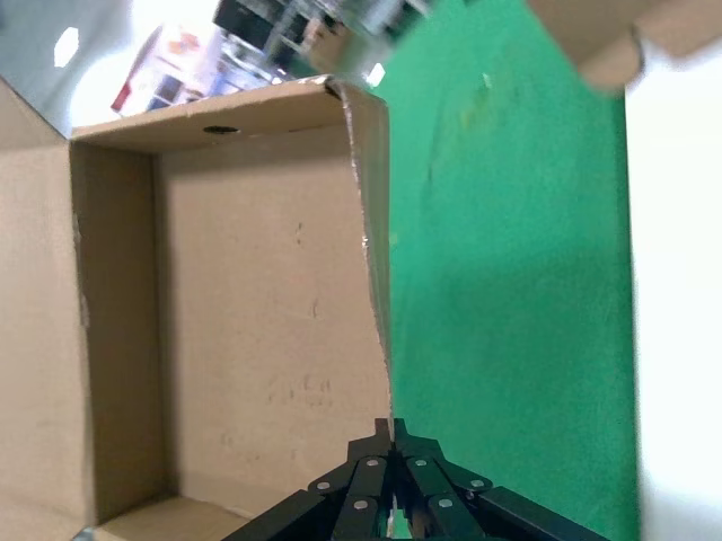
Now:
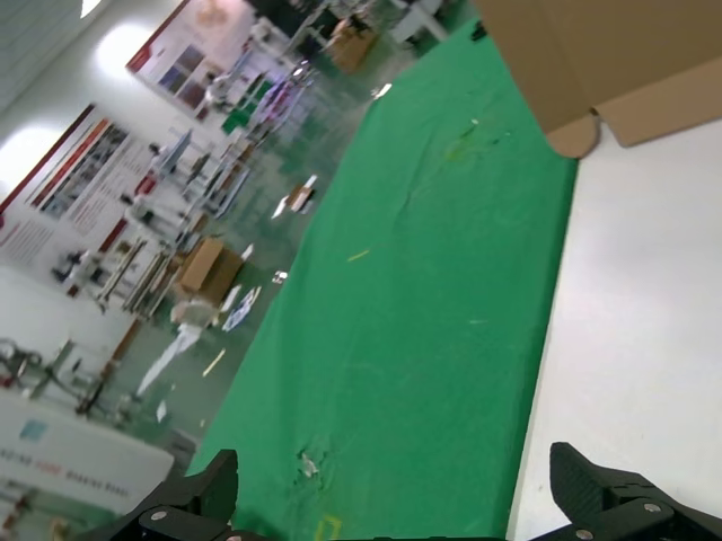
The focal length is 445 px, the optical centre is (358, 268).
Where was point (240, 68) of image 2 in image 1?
[219, 86]
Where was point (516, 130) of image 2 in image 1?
[537, 76]
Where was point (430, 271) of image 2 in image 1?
[475, 240]
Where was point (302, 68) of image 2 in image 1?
[279, 77]
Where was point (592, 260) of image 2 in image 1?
[669, 190]
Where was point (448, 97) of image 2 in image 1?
[449, 63]
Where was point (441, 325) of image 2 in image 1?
[503, 293]
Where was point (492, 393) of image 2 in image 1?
[585, 355]
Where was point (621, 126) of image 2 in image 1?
[670, 39]
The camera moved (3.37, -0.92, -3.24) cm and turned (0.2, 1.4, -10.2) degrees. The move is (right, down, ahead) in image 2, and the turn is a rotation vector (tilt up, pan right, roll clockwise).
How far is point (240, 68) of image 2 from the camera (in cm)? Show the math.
In image 1: (219, 86)
Lens distortion: small
Corrected for the turn = (219, 86) rotated by (-0.2, -1.4, 10.2) degrees = (242, 64)
Parallax in y = 64 − 68 = -4 px, too small to triangulate
Estimated depth ≈ 614.0 cm
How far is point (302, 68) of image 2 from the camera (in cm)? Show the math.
In image 1: (279, 77)
Lens distortion: small
Corrected for the turn = (279, 77) rotated by (-0.2, -1.4, 10.2) degrees = (303, 66)
Parallax in y = 66 − 68 = -2 px, too small to triangulate
Estimated depth ≈ 618.2 cm
